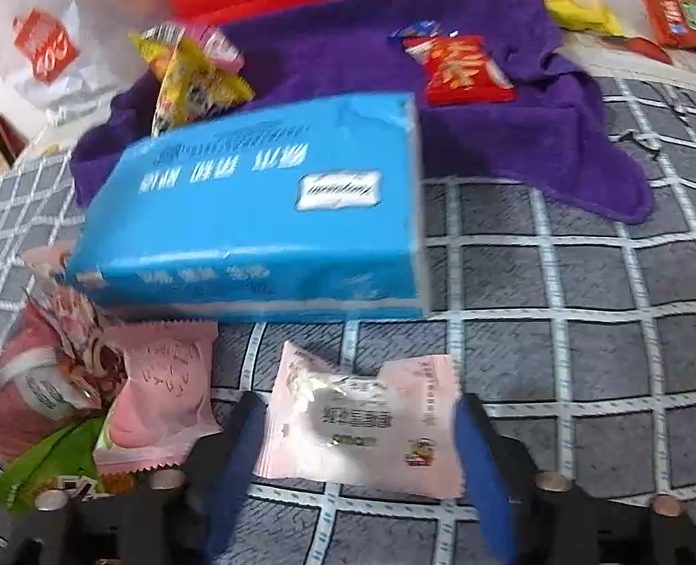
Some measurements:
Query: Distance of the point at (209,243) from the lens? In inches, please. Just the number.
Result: 5.3
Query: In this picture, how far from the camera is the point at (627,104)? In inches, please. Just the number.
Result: 8.0
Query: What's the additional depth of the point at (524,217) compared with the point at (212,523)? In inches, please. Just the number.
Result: 4.4
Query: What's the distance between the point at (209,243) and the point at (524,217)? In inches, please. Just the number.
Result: 5.5
